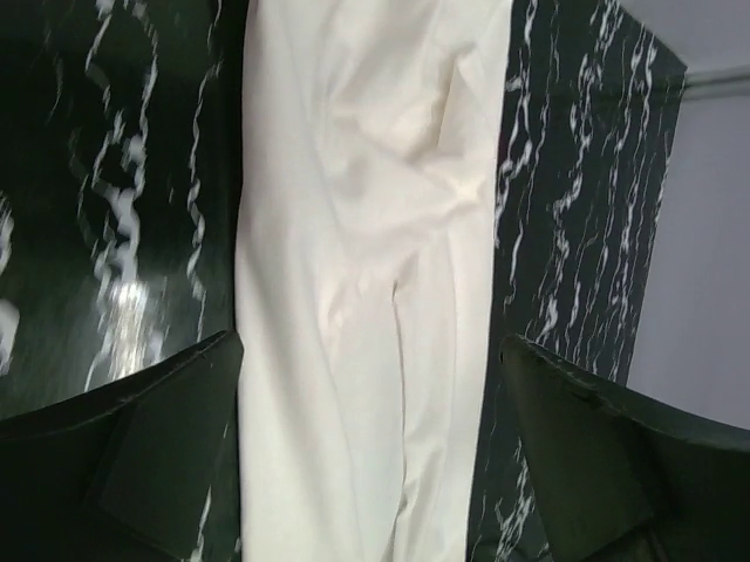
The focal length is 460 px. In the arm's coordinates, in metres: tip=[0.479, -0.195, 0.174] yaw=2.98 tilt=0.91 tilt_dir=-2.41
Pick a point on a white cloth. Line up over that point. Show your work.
White cloth: pixel (373, 96)
Going straight down, the gripper lands at: (203, 274)
Offset right in the image: about 0.120 m
Offset up in the image: about 0.114 m
Image right, in the arm's axes = (cos(yaw), sin(yaw)) = (cos(2.98), sin(2.98)) = (-0.987, 0.161)
Image up, in the arm's axes = (-sin(yaw), cos(yaw)) = (-0.161, -0.987)
Move = offset right * image right + offset up * image up = 0.120 * (-0.987, 0.161) + 0.114 * (-0.161, -0.987) = (-0.137, -0.093) m
Target = tip + move = (0.479, -0.195) + (-0.137, -0.093) = (0.342, -0.288) m
Distance to move = sqrt((-0.137)^2 + (-0.093)^2) = 0.166 m
Lined up to begin with (within 0.02 m)? 0.166 >= 0.02, so no
